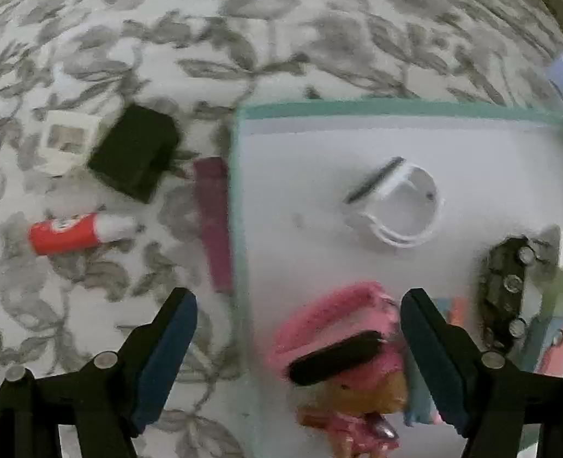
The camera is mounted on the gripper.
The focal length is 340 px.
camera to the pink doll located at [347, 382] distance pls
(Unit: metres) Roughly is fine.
~0.14m

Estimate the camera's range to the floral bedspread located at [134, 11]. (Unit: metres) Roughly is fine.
~0.24m

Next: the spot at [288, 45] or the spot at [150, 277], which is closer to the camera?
the spot at [150, 277]

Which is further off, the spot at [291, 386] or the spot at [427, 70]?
the spot at [427, 70]

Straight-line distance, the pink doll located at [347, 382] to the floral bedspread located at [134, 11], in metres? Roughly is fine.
~0.34m

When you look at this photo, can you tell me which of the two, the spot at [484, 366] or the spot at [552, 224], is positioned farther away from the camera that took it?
the spot at [552, 224]

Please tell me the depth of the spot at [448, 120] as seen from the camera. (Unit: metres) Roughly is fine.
~0.21m

